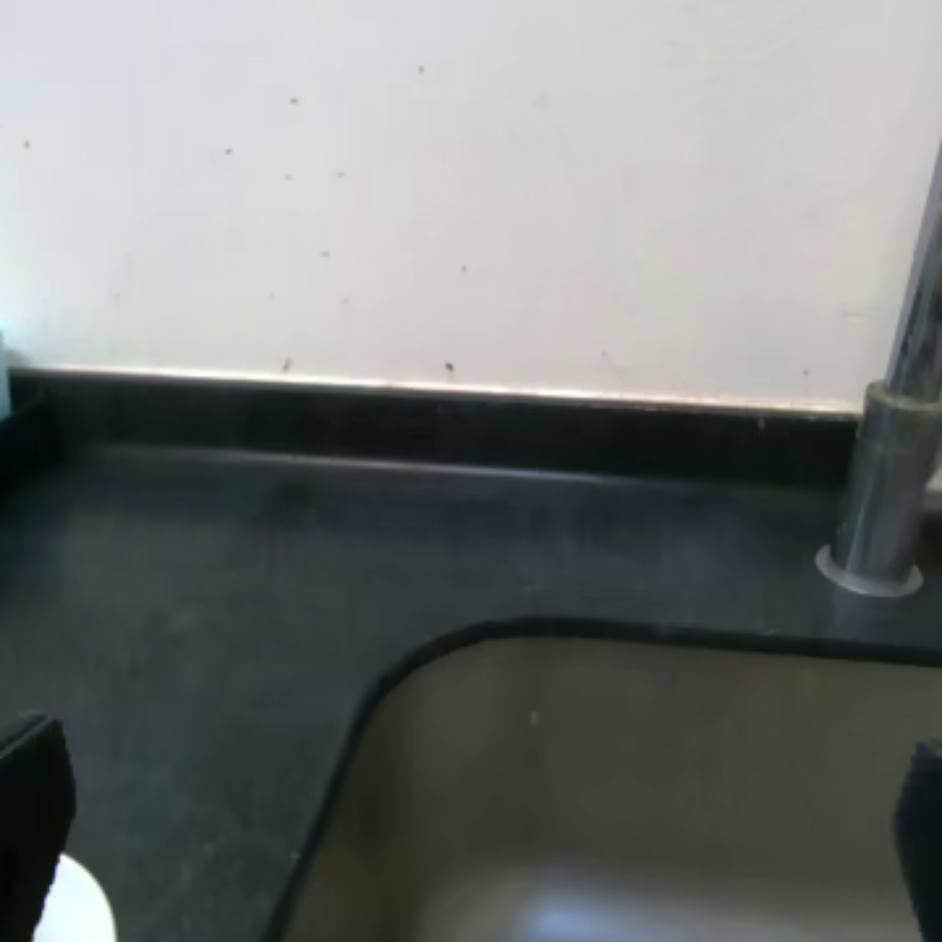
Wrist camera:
[request] Swinging the camera right or left would put the faucet farther from the centre of view. Which is it?
[A] left
[B] right
[reply] [A] left
[request] Suppose the lens faces south horizontally: is the faucet more to the east or west of the image centre?
[A] east
[B] west
[reply] [B] west
